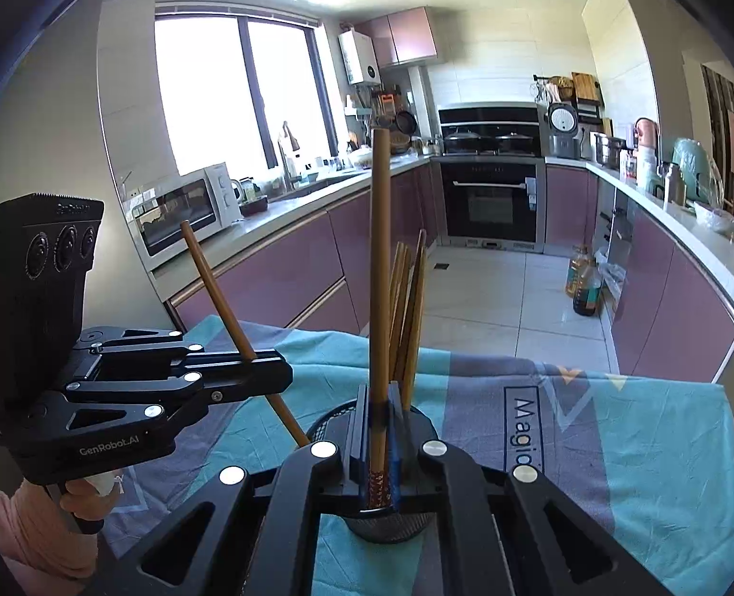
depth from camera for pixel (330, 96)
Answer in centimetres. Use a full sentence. From the viewpoint of this photo, pixel (330, 96) is 198.7 centimetres away.
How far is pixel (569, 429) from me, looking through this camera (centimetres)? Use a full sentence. Measured from the camera, pixel (569, 429) is 21.9 centimetres away.
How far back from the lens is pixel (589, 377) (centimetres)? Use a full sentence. The camera is separated from pixel (589, 377) by 25.7 centimetres.
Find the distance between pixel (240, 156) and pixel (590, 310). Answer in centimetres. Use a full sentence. Between pixel (240, 156) and pixel (590, 310), the distance is 224.6 centimetres.
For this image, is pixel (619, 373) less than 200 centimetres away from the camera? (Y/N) Y
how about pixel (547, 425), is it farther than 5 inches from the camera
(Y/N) Y
